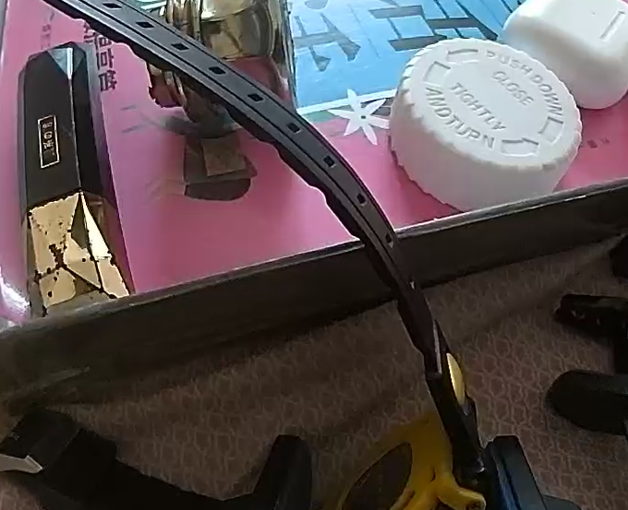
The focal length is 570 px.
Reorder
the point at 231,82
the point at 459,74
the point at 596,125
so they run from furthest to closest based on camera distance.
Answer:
the point at 596,125, the point at 459,74, the point at 231,82

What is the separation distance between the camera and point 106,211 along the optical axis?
11.5 cm

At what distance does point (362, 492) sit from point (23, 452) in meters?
0.07

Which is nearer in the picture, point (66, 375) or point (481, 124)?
point (66, 375)

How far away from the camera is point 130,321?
9.5 cm

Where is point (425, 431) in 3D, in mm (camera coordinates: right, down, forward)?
(20, 33, 102)

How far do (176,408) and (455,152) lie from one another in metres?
0.08

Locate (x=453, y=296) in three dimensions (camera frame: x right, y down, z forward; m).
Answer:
(0.032, 0.009, 0.128)

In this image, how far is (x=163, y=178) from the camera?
140mm

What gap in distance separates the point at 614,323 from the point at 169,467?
0.375 ft

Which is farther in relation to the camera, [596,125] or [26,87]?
[596,125]

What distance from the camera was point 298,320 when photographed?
117 mm

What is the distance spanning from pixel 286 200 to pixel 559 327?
0.249 ft

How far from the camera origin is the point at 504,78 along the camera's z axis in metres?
0.14

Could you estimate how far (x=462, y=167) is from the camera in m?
0.13

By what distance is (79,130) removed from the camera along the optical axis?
0.12m

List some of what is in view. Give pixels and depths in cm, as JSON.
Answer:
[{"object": "brass fitting", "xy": [227, 24], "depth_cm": 12.0}, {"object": "grey tray", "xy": [227, 319], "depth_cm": 10.6}, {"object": "white cap", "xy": [486, 125], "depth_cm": 13.1}, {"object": "white earbud case", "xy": [578, 29], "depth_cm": 15.3}]

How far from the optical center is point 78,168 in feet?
0.37
